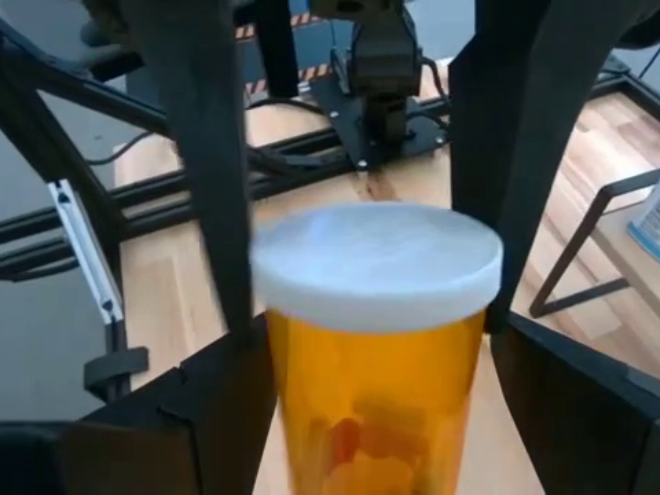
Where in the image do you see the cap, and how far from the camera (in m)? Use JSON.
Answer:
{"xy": [378, 268], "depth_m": 0.072}

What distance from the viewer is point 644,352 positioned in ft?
1.331

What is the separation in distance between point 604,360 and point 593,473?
1.8 centimetres

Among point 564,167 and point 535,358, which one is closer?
point 535,358

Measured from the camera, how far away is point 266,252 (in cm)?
8.2

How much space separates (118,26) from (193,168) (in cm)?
4.8

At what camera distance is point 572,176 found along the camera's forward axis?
54.7 centimetres

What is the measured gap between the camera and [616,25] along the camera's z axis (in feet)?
0.268

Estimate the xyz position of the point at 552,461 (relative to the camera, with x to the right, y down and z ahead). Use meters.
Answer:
(0.041, 0.039, 0.079)

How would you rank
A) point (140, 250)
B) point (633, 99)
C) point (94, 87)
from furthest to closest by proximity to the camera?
point (633, 99), point (140, 250), point (94, 87)

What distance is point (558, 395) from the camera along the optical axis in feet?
0.249

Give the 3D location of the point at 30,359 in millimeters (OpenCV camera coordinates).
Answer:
(-904, 340, 1378)

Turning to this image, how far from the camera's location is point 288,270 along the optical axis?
7.4 centimetres

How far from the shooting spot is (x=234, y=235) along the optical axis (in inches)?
3.22

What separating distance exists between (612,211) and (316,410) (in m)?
0.321

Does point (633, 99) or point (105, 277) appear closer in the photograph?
point (105, 277)

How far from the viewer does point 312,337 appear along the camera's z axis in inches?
2.97

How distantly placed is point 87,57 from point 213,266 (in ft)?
2.592
